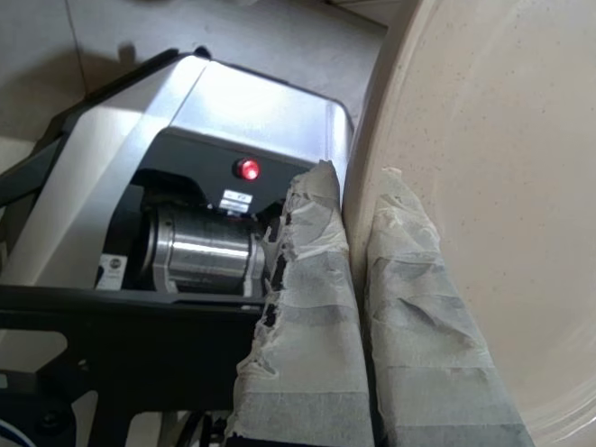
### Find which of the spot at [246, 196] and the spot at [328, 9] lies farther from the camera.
the spot at [328, 9]

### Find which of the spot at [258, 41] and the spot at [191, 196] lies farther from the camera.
the spot at [258, 41]

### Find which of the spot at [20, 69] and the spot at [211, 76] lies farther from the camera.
the spot at [20, 69]

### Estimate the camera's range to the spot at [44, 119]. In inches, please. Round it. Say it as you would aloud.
thirty-four inches

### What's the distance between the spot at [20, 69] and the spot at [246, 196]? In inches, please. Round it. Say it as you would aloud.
fifteen inches

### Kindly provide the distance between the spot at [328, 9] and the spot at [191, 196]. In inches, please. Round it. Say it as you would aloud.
nineteen inches

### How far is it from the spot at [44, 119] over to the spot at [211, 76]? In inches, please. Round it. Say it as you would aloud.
twelve inches

